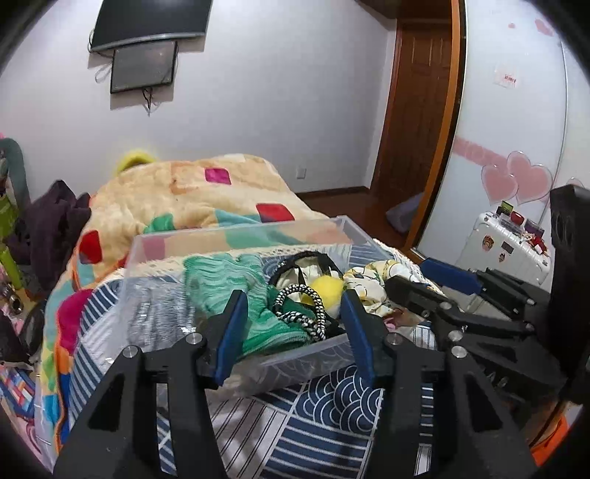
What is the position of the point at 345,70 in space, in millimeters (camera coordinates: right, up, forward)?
(423, 1409, 1480)

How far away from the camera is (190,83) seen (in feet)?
3.341

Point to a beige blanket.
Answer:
(191, 195)

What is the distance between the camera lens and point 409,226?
5.268 feet

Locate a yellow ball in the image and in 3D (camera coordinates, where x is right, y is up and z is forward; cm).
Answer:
(326,291), at (2.7, -4.5, 18.9)

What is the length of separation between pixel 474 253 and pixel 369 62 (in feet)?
6.198

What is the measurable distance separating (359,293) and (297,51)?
173.6cm

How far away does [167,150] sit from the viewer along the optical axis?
118.2 centimetres

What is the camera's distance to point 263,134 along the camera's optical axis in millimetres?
1485

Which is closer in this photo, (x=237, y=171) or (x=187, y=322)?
(x=187, y=322)

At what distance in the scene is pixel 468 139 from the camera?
85.6 centimetres

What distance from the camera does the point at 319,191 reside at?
2075 mm

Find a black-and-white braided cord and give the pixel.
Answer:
[298,306]

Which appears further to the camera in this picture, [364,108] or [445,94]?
[364,108]

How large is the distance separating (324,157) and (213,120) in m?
1.019

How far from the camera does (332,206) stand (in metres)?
2.005

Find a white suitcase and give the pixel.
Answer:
(505, 250)

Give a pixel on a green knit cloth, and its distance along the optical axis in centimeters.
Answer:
(228, 276), 14.7 centimeters

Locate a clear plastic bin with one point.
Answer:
(239,235)

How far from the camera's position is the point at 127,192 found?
529 millimetres

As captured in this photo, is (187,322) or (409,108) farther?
(409,108)

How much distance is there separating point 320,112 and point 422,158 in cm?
96.0

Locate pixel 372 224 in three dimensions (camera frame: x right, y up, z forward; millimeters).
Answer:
(647, 120, 1819)
